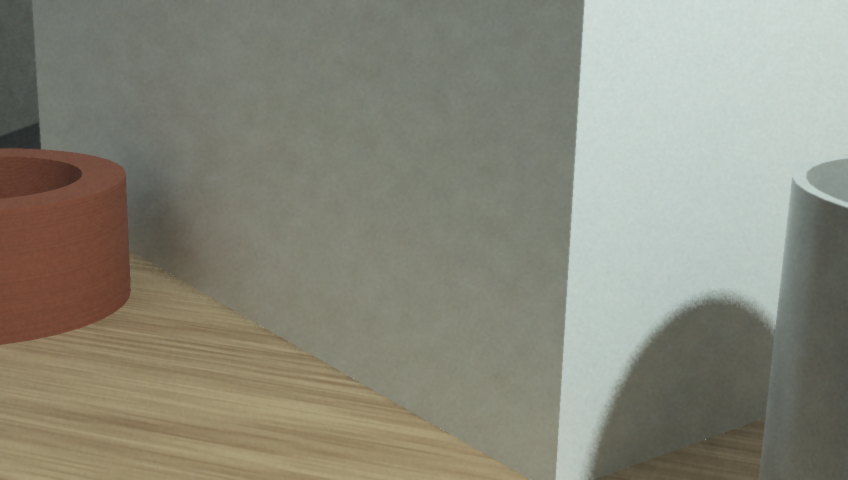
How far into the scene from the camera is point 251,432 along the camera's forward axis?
35.5 centimetres

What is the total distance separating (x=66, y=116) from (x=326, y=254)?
22.9 cm

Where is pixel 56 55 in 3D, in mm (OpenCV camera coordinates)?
(-174, -87, 571)

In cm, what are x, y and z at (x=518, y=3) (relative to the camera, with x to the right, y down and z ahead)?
(2.4, -6.0, 30.7)

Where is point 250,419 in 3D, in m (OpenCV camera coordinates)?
(-0.052, 0.054, 0.364)

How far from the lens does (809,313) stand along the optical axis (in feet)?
0.85

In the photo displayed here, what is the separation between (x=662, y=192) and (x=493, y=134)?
4.8cm

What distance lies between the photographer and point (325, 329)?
1.336 feet

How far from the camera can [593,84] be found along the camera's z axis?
29.6cm

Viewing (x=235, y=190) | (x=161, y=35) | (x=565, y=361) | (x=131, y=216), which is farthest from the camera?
(x=131, y=216)

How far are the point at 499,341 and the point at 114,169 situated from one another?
0.21 metres

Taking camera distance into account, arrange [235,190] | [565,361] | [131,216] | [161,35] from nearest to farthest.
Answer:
[565,361] → [235,190] → [161,35] → [131,216]

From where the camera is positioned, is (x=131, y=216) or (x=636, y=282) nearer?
(x=636, y=282)

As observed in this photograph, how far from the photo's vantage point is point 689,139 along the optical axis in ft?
1.06

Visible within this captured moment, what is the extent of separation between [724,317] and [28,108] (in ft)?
15.77

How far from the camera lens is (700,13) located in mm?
314

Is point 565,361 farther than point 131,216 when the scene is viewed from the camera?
No

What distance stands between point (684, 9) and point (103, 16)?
296mm

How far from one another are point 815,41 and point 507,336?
124 mm

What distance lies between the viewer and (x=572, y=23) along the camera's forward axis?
292mm

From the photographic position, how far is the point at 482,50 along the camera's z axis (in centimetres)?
32.1

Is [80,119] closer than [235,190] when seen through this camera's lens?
No

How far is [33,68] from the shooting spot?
15.890 ft
